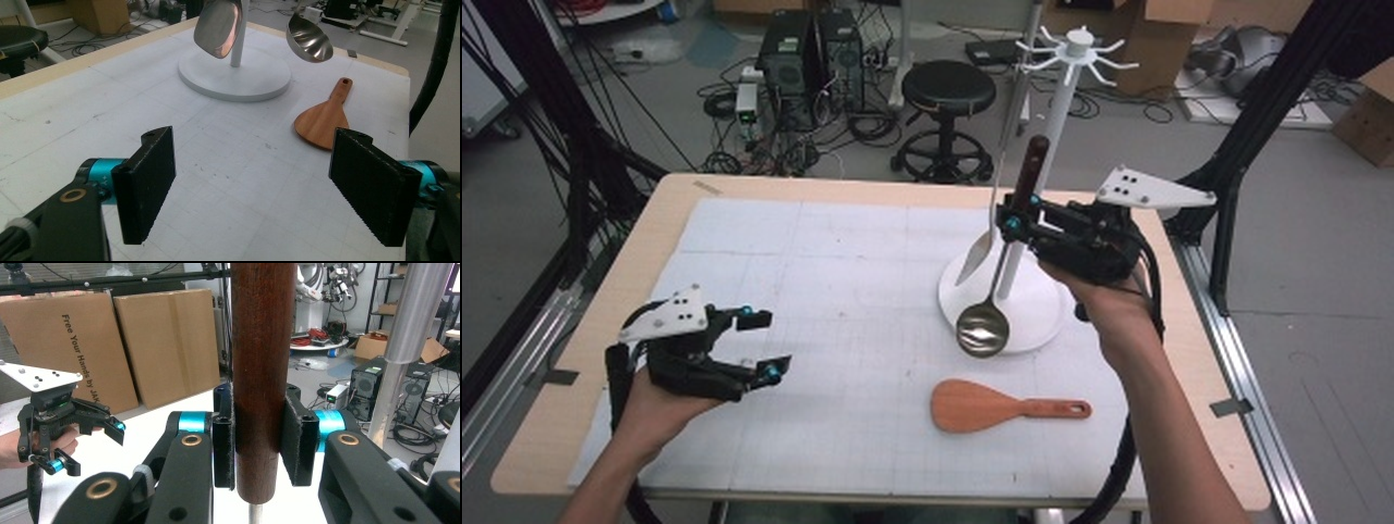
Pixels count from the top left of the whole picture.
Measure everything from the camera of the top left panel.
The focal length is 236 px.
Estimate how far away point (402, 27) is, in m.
2.504
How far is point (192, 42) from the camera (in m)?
0.528
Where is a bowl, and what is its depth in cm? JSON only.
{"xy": [309, 37], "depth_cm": 29.2}
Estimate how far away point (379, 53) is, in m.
2.270
